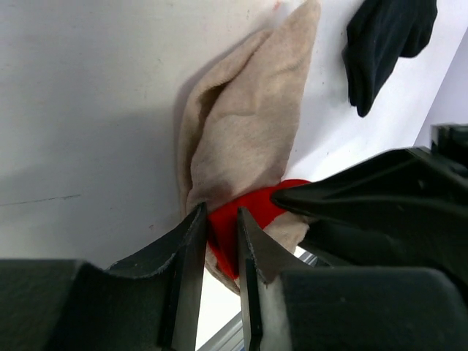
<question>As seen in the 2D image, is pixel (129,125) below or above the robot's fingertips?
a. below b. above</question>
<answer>b</answer>
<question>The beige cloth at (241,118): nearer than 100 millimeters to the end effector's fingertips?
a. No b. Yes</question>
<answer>b</answer>
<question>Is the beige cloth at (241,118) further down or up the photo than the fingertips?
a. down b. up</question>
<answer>b</answer>
